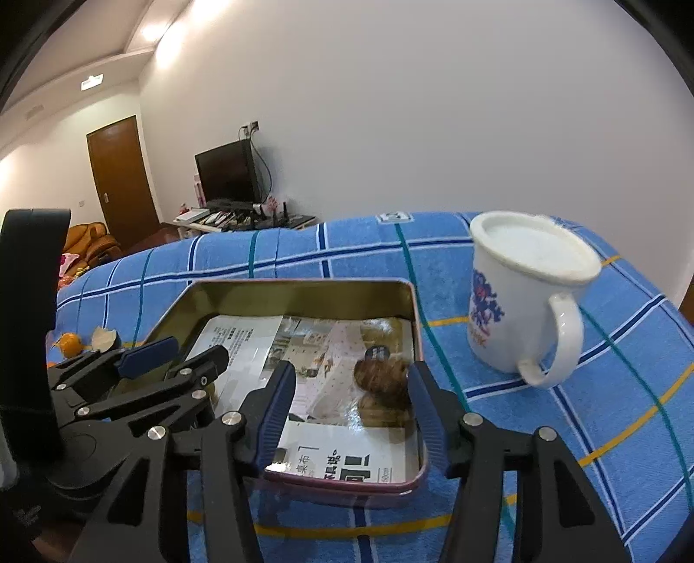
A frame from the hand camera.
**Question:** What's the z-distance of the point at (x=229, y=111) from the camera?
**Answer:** approx. 1455 millimetres

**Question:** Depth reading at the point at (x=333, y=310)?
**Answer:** approx. 229 millimetres

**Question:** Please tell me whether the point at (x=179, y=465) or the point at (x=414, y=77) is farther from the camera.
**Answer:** the point at (x=414, y=77)

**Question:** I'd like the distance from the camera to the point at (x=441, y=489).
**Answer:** approx. 114 millimetres

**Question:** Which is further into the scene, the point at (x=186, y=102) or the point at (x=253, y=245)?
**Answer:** the point at (x=186, y=102)

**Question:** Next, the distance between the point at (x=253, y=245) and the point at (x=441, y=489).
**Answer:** approx. 273 millimetres

